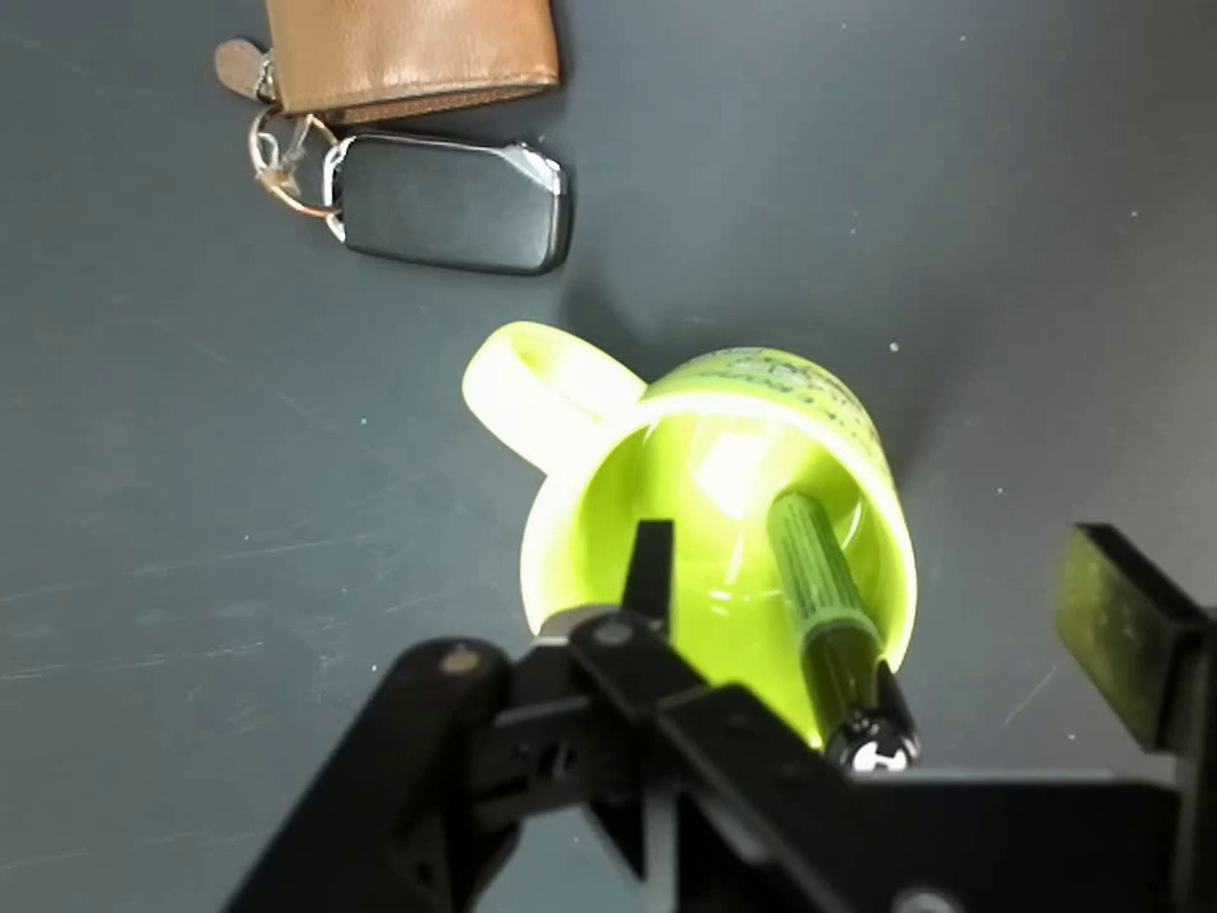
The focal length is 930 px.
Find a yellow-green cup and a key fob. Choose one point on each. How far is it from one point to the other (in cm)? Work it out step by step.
Yellow-green cup: pixel (681, 452), depth ≈ 28.5 cm
Key fob: pixel (450, 204), depth ≈ 27.4 cm
Gap across the image ≈ 9.9 cm
Depth gap = 28.5 - 27.4 = 1.1 cm
Distance = √(gap across the image² + depth gap²) = √(9.9² + 1.1²) = 10.0 cm
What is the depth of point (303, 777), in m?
0.344
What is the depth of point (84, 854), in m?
0.366
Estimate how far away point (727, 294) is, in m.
0.281
